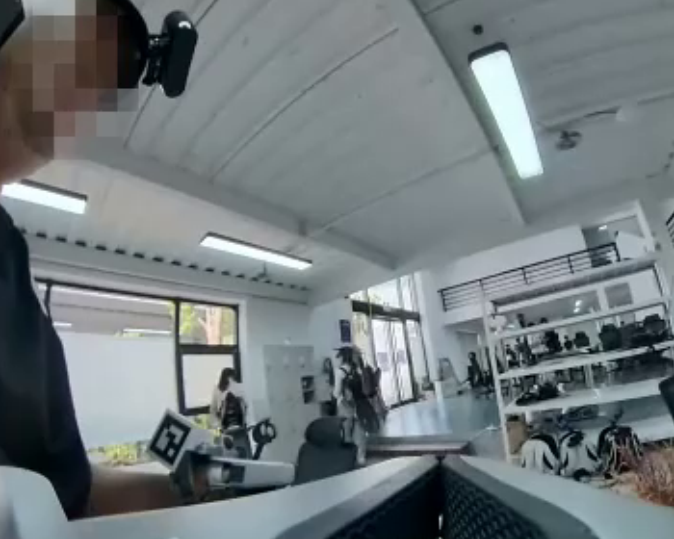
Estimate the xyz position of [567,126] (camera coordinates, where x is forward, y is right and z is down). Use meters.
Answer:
(1.746, 1.706, -1.254)

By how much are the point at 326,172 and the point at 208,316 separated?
10.099ft

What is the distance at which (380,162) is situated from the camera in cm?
240.9

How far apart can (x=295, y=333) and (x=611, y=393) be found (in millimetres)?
4677

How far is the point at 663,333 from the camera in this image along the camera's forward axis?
1480 mm

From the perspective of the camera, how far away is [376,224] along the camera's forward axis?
132.55 inches

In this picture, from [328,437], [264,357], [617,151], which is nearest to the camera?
[328,437]

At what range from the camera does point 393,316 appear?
17.406 feet

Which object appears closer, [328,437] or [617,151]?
[328,437]

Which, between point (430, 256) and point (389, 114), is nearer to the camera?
point (389, 114)

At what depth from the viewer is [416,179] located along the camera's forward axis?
2.583m

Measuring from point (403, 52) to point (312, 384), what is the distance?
4295mm

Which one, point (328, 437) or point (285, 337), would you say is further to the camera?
point (285, 337)

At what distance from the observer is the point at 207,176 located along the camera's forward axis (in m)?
2.450

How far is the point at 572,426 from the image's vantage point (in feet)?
6.204

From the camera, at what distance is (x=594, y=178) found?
2278 mm

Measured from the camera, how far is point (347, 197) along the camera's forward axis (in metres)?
2.864

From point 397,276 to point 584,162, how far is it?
2839 millimetres

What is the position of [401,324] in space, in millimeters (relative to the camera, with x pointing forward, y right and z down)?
(5305, 1179, 1025)

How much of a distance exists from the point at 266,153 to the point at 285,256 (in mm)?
1190

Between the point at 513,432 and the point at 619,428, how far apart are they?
103.4 centimetres

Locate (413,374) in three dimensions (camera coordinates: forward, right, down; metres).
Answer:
(5.059, 1.348, 1.962)

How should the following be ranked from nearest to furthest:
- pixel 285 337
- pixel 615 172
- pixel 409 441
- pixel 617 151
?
pixel 617 151
pixel 615 172
pixel 409 441
pixel 285 337
